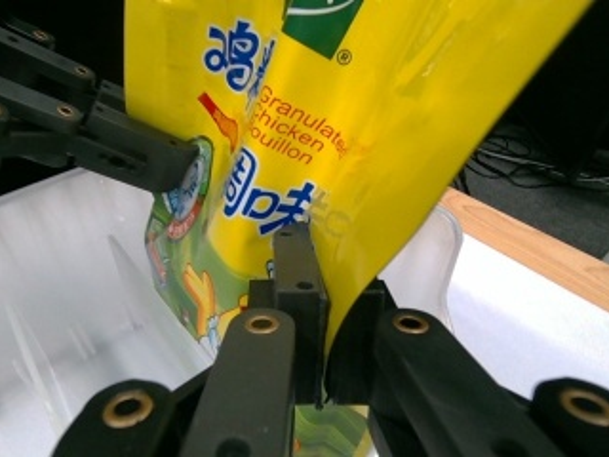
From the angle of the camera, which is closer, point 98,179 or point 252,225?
point 252,225

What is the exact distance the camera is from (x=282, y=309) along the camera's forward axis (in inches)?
2.95

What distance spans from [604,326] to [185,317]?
0.226 meters

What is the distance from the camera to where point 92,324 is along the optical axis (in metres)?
0.197

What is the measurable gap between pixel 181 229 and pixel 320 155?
7.1cm

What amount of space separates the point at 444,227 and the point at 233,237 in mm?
83

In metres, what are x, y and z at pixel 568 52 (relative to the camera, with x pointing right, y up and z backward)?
(0.876, 0.588, -1.431)

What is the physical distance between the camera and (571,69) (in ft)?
4.629

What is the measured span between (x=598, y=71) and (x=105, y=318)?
5.099ft

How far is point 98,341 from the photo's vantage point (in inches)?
7.96

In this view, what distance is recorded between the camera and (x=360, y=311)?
79 millimetres

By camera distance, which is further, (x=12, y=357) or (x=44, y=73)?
(x=12, y=357)

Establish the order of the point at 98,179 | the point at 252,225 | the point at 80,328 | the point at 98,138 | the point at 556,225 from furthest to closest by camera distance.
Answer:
the point at 556,225 > the point at 80,328 > the point at 98,179 > the point at 98,138 > the point at 252,225

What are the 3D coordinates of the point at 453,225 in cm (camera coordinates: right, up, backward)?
(5.5, 0.1, -15.6)

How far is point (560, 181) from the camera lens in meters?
1.552

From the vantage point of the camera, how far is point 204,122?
0.478 ft

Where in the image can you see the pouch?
(322, 122)

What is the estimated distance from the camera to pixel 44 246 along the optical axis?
0.162 meters
